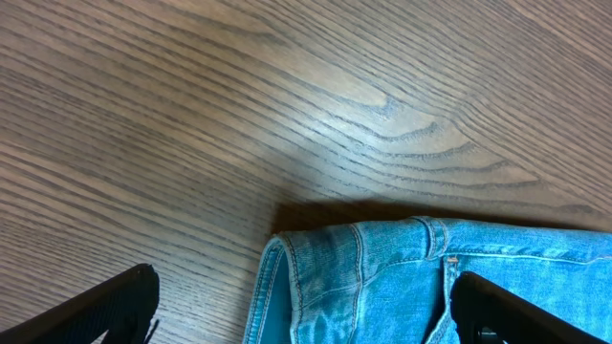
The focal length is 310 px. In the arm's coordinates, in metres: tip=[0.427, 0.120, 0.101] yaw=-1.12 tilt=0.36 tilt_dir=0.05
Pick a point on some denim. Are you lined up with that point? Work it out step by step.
Denim: pixel (354, 283)
Spot straight below the gripper: (281, 203)
Gap right in the picture ≈ 0.040 m
Gap up in the picture ≈ -0.039 m
Picture right, in the arm's axes = (cos(yaw), sin(yaw)) = (cos(-1.12), sin(-1.12)) = (0.436, -0.900)
Picture up, in the arm's axes = (-sin(yaw), cos(yaw)) = (0.900, 0.436)
Move = gap right × picture right + gap up × picture up = 0.040 × (0.436, -0.900) + (-0.039) × (0.900, 0.436) = (-0.018, -0.053) m
New position = tip + move = (0.427, 0.120) + (-0.018, -0.053) = (0.409, 0.067) m
Distance to move = √((-0.018)² + (-0.053)²) = 0.056 m
Lined up (within 0.02 m)? 0.056 ≥ 0.02, so no
